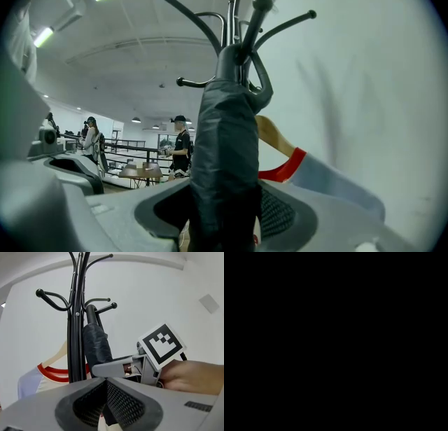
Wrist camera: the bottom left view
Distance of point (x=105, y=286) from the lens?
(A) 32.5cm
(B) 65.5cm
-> (B) 65.5cm
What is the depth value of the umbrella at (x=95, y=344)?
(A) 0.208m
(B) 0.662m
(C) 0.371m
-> (A) 0.208m
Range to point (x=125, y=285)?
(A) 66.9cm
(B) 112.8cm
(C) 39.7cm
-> (A) 66.9cm
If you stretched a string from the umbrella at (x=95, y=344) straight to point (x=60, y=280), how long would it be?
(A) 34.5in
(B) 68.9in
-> (A) 34.5in
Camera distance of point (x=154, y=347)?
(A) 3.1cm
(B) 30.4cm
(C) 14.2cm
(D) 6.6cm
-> (C) 14.2cm
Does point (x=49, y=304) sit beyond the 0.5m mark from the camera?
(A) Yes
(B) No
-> (B) No
